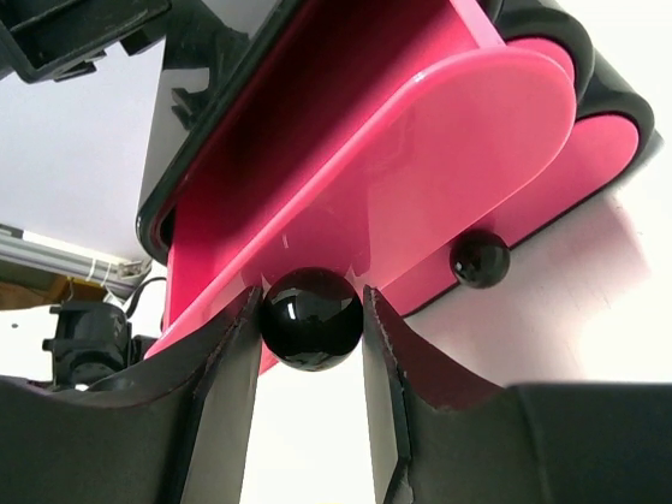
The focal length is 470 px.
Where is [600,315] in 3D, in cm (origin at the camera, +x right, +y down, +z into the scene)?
(12.5, 3.0, 22.1)

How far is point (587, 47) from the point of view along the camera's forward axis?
173 mm

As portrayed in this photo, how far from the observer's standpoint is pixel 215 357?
0.292 ft

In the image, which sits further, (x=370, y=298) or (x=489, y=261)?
(x=489, y=261)

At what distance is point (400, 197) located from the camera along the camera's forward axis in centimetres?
12.8

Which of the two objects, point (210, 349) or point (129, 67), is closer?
point (210, 349)

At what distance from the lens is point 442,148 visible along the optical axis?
0.115 meters

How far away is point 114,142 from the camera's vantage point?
2.187 feet

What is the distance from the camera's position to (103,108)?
624mm

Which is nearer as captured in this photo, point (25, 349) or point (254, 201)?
point (254, 201)

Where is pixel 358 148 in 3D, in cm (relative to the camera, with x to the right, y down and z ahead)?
(0.5, -2.4, 11.1)

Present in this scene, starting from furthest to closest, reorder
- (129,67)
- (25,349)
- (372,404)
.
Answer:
(129,67), (25,349), (372,404)

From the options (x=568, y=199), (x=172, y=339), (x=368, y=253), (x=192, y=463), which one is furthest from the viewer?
(x=568, y=199)

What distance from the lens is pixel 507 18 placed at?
16.1 cm

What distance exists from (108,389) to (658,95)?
0.881ft

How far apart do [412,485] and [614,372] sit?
0.613 ft

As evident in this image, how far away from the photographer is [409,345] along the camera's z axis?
0.096 metres

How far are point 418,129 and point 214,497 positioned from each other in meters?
0.087

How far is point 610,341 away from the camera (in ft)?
0.703

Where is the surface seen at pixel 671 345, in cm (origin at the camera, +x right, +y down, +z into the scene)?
(14.0, 3.9, 19.5)

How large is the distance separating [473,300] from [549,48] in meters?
0.152

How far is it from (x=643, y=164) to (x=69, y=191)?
2.451 feet

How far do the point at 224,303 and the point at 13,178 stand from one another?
2.255 ft
